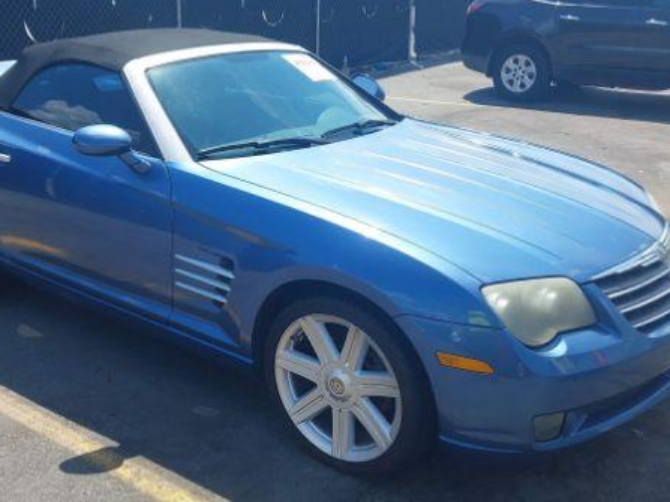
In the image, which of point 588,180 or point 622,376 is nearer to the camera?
point 622,376

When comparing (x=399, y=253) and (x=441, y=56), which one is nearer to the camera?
(x=399, y=253)

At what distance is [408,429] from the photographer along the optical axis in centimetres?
313

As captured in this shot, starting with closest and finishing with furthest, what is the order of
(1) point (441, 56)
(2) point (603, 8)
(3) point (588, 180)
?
(3) point (588, 180), (2) point (603, 8), (1) point (441, 56)

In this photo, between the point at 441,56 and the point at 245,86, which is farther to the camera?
the point at 441,56

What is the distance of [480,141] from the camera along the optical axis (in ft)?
15.2

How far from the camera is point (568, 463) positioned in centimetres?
351

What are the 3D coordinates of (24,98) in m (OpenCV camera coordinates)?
(-1.65, -0.81, 4.65)

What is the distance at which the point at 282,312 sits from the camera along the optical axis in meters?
3.41

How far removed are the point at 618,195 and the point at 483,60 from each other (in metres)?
8.90

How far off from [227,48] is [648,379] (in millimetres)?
2586

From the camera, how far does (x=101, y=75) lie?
426cm

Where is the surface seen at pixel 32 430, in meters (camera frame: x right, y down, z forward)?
(-1.28, 0.76, 3.68)

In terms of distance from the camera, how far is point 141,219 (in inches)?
150

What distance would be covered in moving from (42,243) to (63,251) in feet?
0.59

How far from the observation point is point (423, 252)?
309 cm

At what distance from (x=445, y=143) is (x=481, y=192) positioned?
821 mm

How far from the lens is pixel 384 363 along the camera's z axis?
3.16 metres

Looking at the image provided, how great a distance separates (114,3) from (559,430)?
29.3 ft

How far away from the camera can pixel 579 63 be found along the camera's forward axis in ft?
37.9

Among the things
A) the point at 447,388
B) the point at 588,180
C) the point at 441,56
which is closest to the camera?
the point at 447,388

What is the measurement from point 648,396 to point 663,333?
251 mm

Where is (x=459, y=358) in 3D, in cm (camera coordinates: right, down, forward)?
(41, 36, 296)
